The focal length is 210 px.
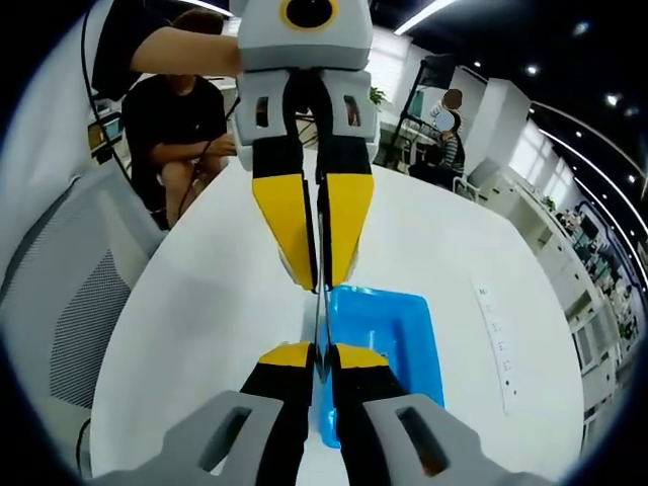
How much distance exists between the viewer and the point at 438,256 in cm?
39.5

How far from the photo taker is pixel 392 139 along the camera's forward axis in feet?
5.471

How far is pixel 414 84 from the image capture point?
1.291 metres

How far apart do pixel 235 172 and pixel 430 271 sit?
1.542ft

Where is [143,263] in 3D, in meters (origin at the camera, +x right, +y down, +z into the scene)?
(-0.293, 0.027, 0.252)

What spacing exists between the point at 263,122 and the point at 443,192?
0.767 meters

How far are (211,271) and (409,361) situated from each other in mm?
279

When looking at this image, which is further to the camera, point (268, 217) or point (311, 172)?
point (311, 172)

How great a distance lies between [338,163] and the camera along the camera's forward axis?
0.287 feet

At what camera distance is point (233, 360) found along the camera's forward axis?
0.614ft

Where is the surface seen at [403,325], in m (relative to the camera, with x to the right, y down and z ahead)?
(0.103, 0.103, 0.254)

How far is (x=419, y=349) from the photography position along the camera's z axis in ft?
0.694

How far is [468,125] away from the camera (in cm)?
312.5

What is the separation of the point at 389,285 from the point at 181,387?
0.308 m

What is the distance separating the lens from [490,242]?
1.697ft

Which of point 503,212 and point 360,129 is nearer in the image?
point 360,129

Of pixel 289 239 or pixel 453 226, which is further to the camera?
pixel 453 226
